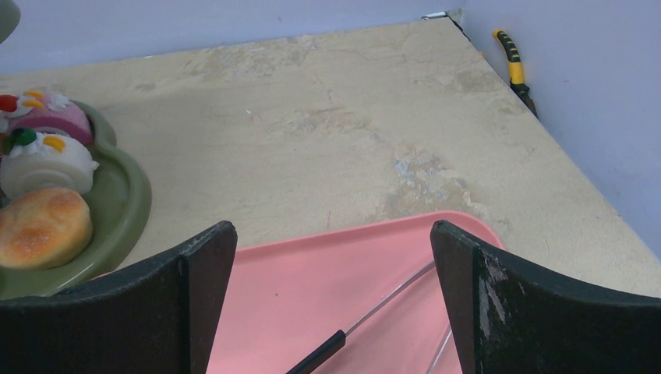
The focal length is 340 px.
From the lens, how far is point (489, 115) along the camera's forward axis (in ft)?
1.14

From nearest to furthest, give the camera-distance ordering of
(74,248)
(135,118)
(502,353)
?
(502,353) < (74,248) < (135,118)

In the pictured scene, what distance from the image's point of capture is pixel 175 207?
0.929 feet

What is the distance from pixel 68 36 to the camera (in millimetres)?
424

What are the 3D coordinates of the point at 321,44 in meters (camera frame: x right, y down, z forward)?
(-0.020, -0.190, 0.435)

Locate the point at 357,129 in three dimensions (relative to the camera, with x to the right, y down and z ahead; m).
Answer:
(0.020, -0.062, 0.337)

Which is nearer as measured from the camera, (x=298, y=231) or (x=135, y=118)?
(x=298, y=231)

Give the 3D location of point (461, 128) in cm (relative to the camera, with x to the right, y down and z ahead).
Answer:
(12.3, -6.4, 33.6)

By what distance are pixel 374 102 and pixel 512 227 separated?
186 mm

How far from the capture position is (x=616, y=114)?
29.7 centimetres

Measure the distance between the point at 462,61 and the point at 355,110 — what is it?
0.16 m

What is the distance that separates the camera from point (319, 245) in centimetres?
25.6

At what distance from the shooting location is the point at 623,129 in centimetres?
29.3

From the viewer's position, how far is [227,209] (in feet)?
0.92

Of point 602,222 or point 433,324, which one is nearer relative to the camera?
point 433,324

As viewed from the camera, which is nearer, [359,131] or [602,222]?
[602,222]

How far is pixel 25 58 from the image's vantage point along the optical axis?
0.42m

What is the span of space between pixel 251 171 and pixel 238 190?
23mm

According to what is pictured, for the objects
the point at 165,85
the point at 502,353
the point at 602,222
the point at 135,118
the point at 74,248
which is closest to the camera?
the point at 502,353

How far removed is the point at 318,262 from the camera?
249 millimetres

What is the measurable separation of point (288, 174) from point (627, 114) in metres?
0.30

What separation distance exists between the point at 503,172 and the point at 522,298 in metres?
0.25

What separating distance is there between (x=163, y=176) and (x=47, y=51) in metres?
0.30
